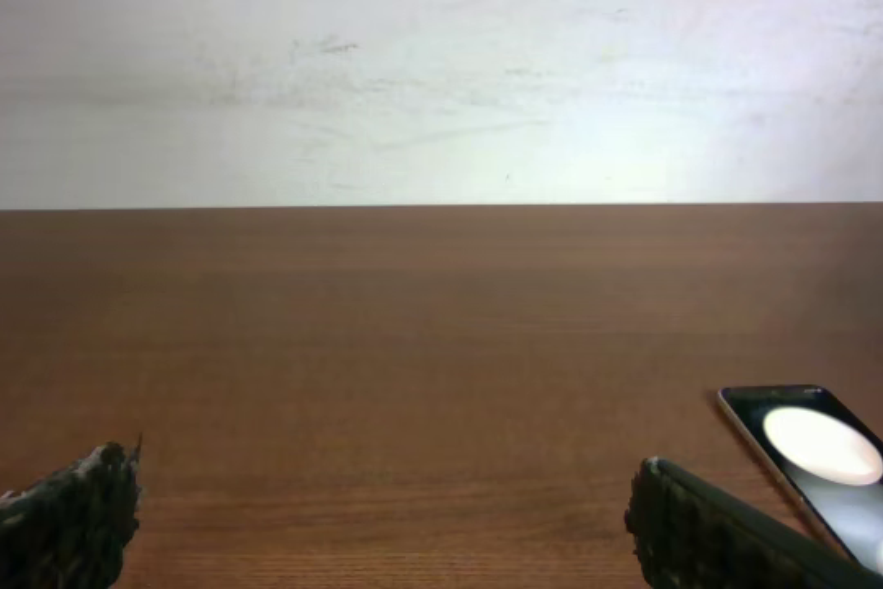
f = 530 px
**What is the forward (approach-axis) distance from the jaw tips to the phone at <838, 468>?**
14.9 cm

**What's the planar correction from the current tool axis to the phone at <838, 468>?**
24.7 cm to the right and 14.2 cm down

